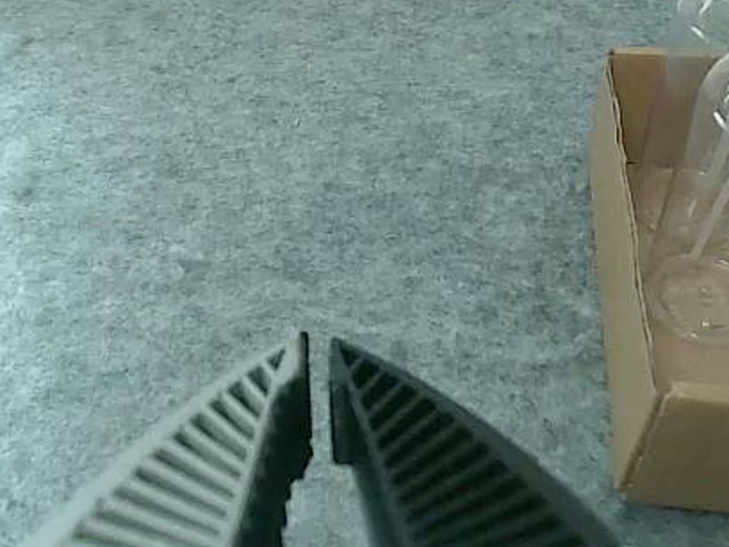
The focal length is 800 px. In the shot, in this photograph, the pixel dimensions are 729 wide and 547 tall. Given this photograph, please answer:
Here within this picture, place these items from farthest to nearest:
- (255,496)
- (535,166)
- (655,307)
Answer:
(535,166) → (655,307) → (255,496)

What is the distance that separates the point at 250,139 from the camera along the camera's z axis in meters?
0.339

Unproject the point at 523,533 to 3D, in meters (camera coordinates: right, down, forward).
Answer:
(0.017, 0.027, 0.086)

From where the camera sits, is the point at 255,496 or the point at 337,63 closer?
the point at 255,496

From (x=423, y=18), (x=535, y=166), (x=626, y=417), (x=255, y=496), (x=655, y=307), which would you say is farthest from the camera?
(x=423, y=18)

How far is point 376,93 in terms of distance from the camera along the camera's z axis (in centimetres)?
35.6

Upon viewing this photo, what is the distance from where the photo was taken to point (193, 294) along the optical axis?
282 mm

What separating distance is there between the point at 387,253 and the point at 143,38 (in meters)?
0.191

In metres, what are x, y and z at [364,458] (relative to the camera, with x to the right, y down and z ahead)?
(0.000, 0.024, 0.107)

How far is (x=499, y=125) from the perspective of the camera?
33.9 centimetres

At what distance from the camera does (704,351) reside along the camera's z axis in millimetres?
255

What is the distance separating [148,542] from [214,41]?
1.115ft

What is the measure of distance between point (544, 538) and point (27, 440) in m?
0.201

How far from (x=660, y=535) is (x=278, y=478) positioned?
150 millimetres

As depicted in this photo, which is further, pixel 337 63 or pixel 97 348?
pixel 337 63

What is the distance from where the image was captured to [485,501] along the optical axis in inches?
3.61

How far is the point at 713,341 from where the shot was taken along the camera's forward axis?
257mm

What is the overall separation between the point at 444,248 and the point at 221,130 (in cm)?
11.7

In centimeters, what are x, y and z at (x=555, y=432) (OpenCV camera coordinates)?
(5.7, 4.7, 23.9)

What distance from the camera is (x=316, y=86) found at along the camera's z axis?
1.189ft

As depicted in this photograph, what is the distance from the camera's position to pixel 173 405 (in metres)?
0.252

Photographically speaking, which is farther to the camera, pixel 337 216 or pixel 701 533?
pixel 337 216

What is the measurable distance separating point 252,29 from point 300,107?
0.073m
